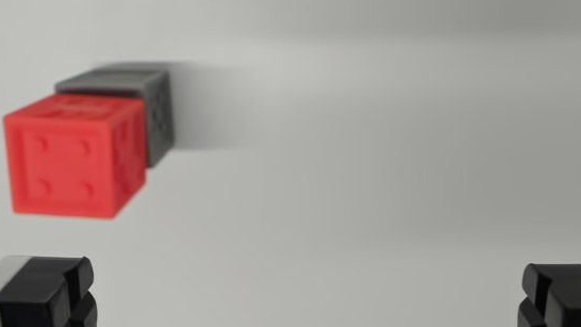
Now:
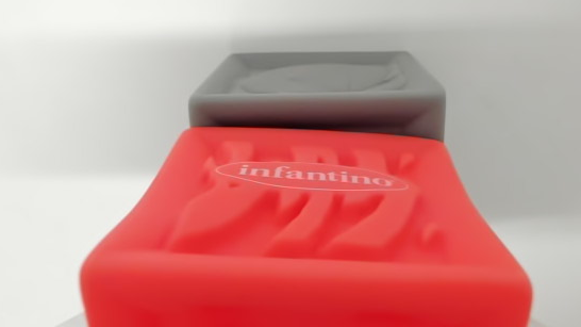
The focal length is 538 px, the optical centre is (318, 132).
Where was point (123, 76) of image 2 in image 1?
[45, 78]
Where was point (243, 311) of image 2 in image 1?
[44, 129]
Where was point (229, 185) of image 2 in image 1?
[53, 105]
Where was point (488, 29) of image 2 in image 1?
[201, 60]
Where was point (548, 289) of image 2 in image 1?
[245, 180]
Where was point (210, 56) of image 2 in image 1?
[82, 70]
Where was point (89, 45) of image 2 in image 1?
[30, 65]
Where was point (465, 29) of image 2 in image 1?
[191, 60]
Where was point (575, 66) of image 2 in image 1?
[240, 76]
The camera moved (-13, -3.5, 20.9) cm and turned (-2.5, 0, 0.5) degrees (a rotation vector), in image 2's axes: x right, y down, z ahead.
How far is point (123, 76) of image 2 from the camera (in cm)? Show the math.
Match in image 1: (45, 78)
Lens distortion: small
Without the rotation = (45, 78) rotated by (2.5, 0, -0.5) degrees = (43, 57)
Parallax in x = 43 - 123 = -80 px
Pixels from centre = 43 - 318 = -275 px
Depth = (focal length * move right - pixels from centre * move ahead) / parallax = (538 * (-13) - (-275) * 20.9) / (-80) = (-6994 - (-5747.5)) / (-80) = -1246.5 / (-80) = 15.6 cm
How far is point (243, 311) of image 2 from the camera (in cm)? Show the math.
Match in image 1: (44, 129)
Lens distortion: small
Without the rotation = (44, 129) rotated by (2.5, 0, -0.5) degrees = (44, 108)
Parallax in y = 108 - 311 = -203 px
Pixels from centre = 108 - 132 = -24 px
Depth = (focal length * move down - pixels from centre * move ahead) / parallax = (538 * (-3.5) - (-24) * 20.9) / (-203) = (-1883 - (-501.6)) / (-203) = -1381.4 / (-203) = 6.8 cm
